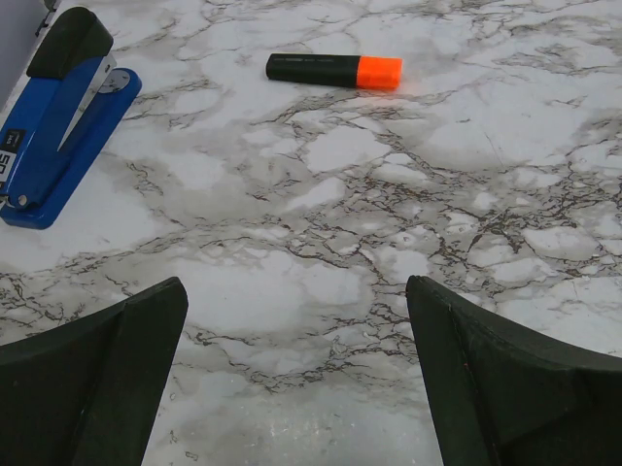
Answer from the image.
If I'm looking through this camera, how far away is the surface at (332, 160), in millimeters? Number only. 259
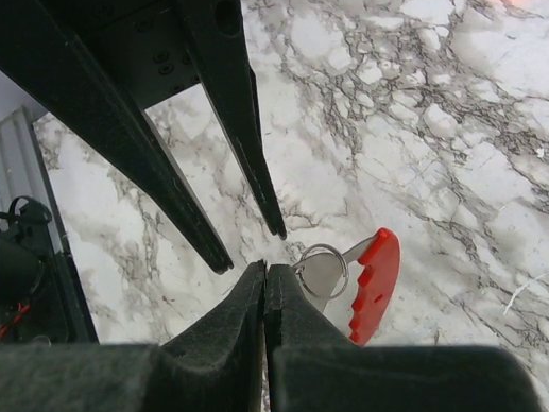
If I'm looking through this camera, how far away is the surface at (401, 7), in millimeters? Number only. 442
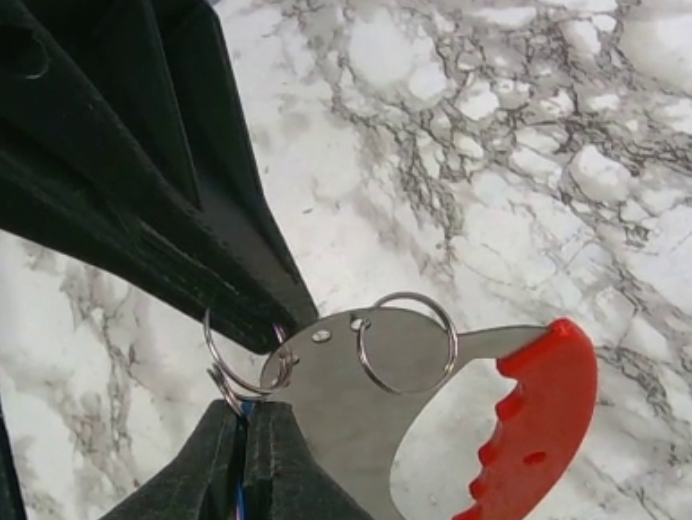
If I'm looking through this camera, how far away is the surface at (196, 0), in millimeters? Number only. 163
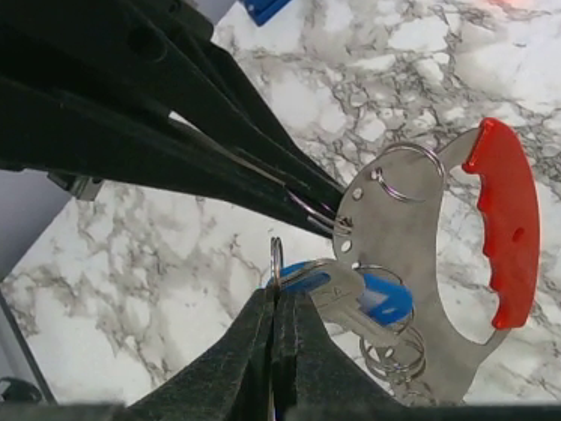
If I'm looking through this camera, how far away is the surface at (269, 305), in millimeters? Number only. 128
